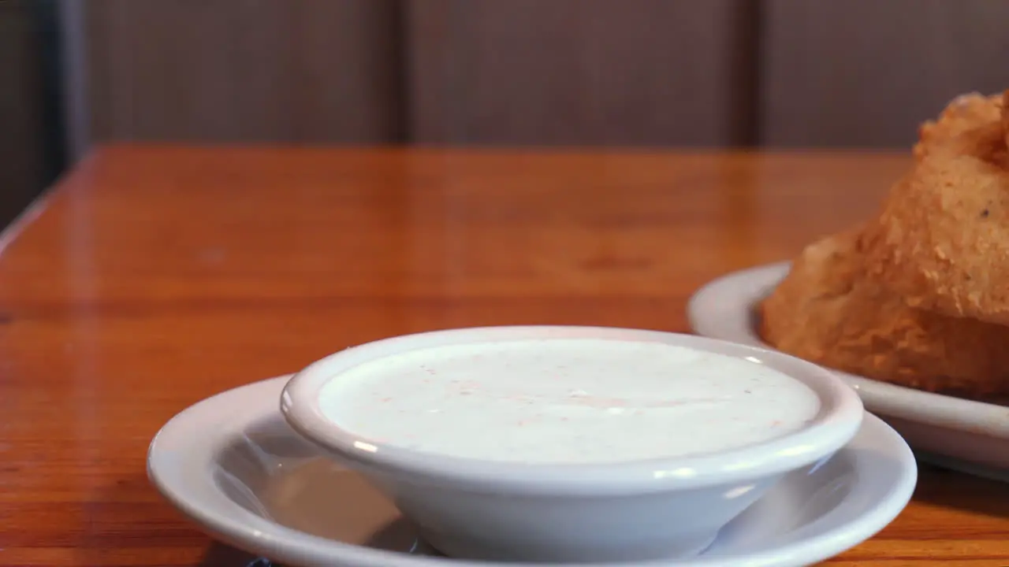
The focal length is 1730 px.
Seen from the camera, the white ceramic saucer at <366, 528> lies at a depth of thirty-five centimetres.
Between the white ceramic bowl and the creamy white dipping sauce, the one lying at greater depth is the creamy white dipping sauce.
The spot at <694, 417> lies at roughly thirty-three centimetres from the camera.
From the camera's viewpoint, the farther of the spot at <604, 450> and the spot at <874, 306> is the spot at <874, 306>.
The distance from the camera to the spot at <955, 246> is thirty-nine centimetres.
